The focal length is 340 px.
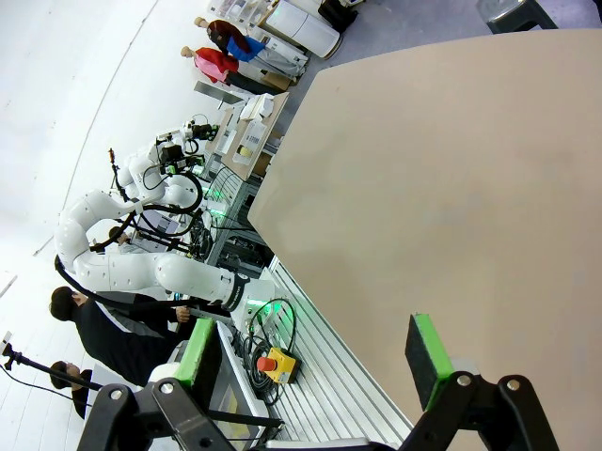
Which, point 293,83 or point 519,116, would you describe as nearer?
point 519,116

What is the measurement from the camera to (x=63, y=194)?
13.774ft

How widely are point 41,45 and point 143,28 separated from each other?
1.53 meters

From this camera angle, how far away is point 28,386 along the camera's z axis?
1676mm

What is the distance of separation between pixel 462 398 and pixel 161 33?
17.616 feet

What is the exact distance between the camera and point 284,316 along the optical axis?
1005 millimetres

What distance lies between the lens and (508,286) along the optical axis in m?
0.34

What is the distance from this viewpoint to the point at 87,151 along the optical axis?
4219 mm

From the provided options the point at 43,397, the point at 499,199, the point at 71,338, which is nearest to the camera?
the point at 499,199

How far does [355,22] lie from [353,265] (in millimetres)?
4011

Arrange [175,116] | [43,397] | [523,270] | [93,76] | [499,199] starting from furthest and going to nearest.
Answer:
[175,116]
[93,76]
[43,397]
[499,199]
[523,270]

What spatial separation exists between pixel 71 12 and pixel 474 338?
17.605 ft

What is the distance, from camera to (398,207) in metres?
0.55

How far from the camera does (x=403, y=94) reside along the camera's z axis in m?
0.65

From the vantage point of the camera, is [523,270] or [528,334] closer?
[528,334]

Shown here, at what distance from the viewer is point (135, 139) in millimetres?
4577

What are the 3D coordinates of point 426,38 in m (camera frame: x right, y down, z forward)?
(0.960, -1.489, 2.207)

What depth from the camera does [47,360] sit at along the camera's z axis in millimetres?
2080

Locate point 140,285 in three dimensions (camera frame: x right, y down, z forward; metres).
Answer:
(-0.478, 0.160, 0.926)

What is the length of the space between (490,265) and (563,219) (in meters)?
0.11

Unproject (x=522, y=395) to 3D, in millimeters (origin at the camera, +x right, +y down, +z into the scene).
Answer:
(66, 49, 79)

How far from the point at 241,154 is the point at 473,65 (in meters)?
1.75

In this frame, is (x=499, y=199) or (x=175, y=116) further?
(x=175, y=116)
